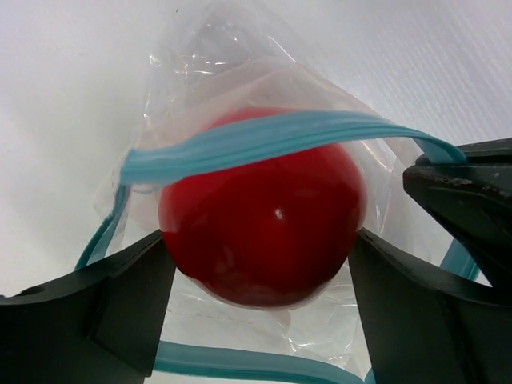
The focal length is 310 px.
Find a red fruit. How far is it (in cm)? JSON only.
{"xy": [262, 232], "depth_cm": 10.3}
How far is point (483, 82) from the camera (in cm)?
17.2
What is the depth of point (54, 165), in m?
0.168
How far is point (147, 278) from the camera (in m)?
0.110
